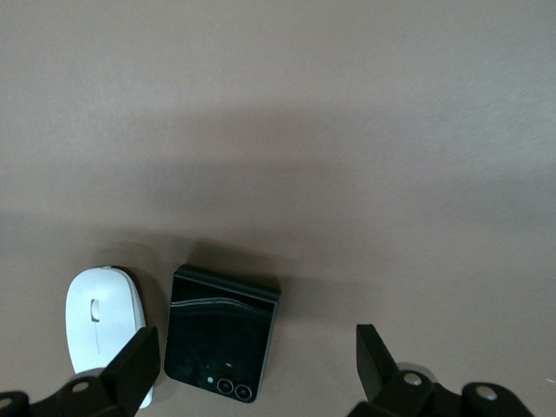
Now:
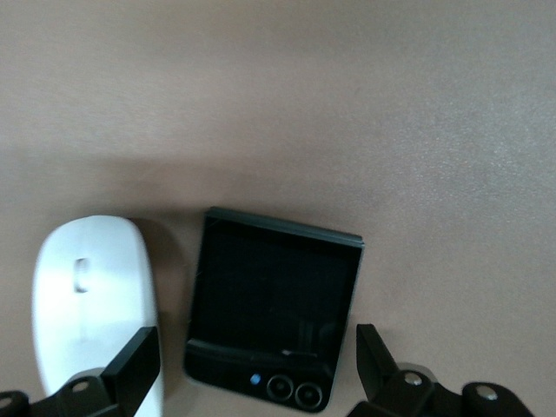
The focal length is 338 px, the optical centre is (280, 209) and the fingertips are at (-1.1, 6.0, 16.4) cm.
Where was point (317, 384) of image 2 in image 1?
[248, 386]
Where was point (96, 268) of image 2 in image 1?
[104, 307]
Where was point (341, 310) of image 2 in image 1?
[262, 341]
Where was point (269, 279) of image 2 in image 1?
[217, 318]
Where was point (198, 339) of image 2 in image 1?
[172, 353]
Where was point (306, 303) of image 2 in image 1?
[240, 335]
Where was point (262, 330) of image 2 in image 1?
[212, 350]
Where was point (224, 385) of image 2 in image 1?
[190, 382]
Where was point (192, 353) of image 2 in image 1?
[169, 361]
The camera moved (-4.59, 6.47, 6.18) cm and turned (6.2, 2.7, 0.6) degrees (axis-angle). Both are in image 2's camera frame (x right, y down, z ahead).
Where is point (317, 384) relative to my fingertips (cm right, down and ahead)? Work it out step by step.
Same point in image 1: (248, 386)
Lens distortion: small
Without the rotation = (248, 386) rotated by (-6.2, -2.7, -0.6) degrees = (231, 437)
Disparity in x = 231 - 317 = -86 px
Pixels from centre = 231 - 280 = -49 px
Depth = (focal length · move right - pixels from centre · move ahead) / disparity = (338 · (-4.59) - (-49) · 6.18) / (-86) = (-1551.42 - (-302.82)) / (-86) = -1248.6 / (-86) = 14.5 cm
Right of the camera = (x - centre x) · depth / focal length = (317 - 280) · 14.5 / 338 = 1.6 cm
Down from the camera = (y - centre y) · depth / focal length = (384 - 209) · 14.5 / 338 = 7.5 cm
From the fingertips = (right, down, depth) - fingertips = (1.6, 7.5, 14.5) - (-1.1, 6.0, 16.4) = (2.7, 1.5, -1.9) cm
Would closing now pinch that exact spot? maybe
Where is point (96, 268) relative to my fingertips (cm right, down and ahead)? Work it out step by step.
Same point in image 1: (104, 307)
Lens distortion: small
Without the rotation = (104, 307) rotated by (-6.2, -2.7, -0.6) degrees = (77, 353)
Disparity in y = 353 - 268 = 85 px
Pixels from centre = 353 - 209 = 144 px
Depth = (focal length · move down - pixels from centre · move ahead) / disparity = (338 · 6.47 - 144 · 6.18) / 85 = (2186.86 - 889.92) / 85 = 1296.94 / 85 = 15.3 cm
Right of the camera = (x - centre x) · depth / focal length = (96 - 280) · 15.3 / 338 = -8.3 cm
Down from the camera = (y - centre y) · depth / focal length = (268 - 209) · 15.3 / 338 = 2.7 cm
From the fingertips = (right, down, depth) - fingertips = (-8.3, 2.7, 15.3) - (-1.1, 6.0, 16.4) = (-7.2, -3.3, -1.1) cm
Would closing now pinch that exact spot? no
